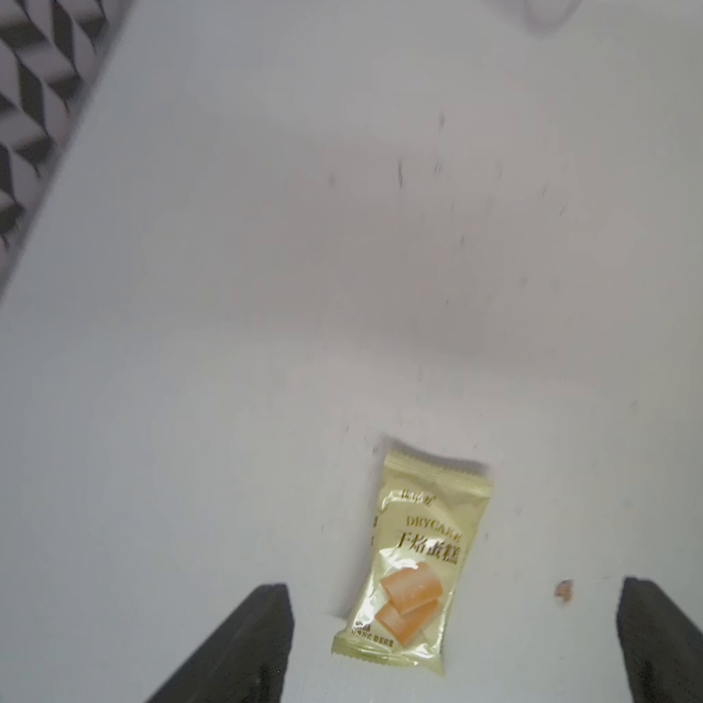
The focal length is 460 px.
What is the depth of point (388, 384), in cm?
27.3
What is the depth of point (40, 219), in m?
0.323
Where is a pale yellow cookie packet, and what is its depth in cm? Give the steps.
Pixel: (412, 555)
Edge pixels: (371, 550), (461, 573)
Apparent size = sqrt((461 - 371)^2 + (573 - 550)^2) = 93 px
Physical size: about 4.8 cm
Depth = focal length * physical size / apparent size = 460 * 4.8 / 93 = 23.7 cm
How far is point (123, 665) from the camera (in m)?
0.255
